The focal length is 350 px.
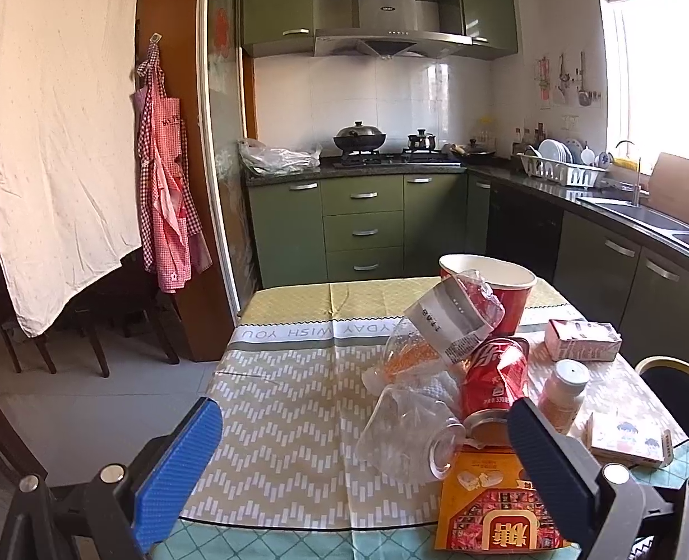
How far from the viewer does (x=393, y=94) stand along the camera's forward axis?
2.149 meters

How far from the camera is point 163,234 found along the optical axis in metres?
1.199

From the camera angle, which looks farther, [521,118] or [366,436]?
[521,118]

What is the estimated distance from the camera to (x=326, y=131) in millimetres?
2213

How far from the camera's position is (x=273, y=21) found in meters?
1.570

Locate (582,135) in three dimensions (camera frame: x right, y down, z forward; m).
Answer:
(1.281, -0.824, 1.445)

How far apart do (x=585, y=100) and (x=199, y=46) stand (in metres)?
1.875

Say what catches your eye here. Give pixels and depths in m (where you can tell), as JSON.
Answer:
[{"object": "clear plastic cup", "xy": [412, 438]}, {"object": "white sheet", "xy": [59, 135]}, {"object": "orange snack packet", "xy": [496, 516], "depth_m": 0.206}]

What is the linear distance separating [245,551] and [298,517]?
0.058 metres

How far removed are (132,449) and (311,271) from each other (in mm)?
1393

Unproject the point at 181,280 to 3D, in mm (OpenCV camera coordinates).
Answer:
(-667, -6, 1302)

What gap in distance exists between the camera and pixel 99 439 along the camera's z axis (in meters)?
1.124

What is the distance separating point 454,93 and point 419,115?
0.341 metres

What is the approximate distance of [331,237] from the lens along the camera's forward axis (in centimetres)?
198.6

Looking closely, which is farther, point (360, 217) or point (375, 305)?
point (360, 217)

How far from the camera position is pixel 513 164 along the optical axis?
185.2 centimetres

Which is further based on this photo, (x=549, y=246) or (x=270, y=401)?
(x=549, y=246)

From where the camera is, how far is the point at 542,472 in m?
0.074
